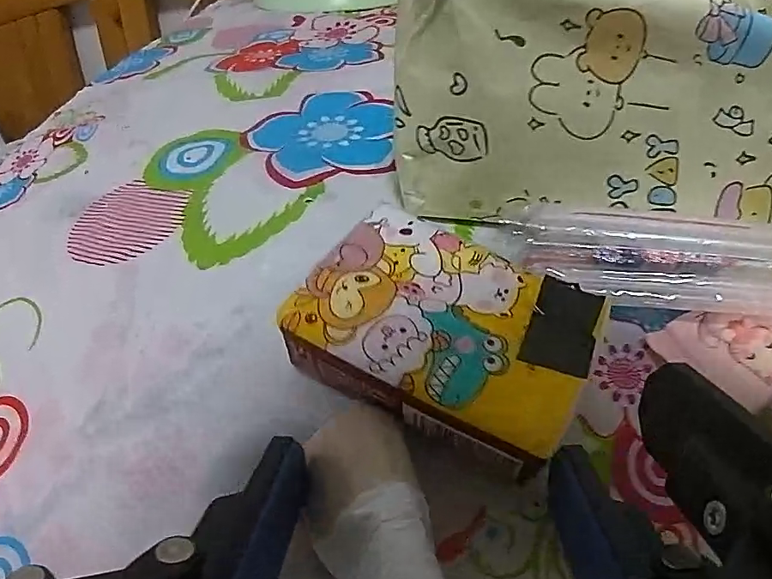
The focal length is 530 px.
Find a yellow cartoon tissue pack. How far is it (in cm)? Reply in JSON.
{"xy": [410, 316], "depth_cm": 12.8}
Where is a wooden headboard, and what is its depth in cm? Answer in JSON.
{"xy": [24, 52], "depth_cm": 56.9}
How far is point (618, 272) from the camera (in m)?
0.151
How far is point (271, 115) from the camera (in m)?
0.256
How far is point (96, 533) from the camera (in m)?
0.107
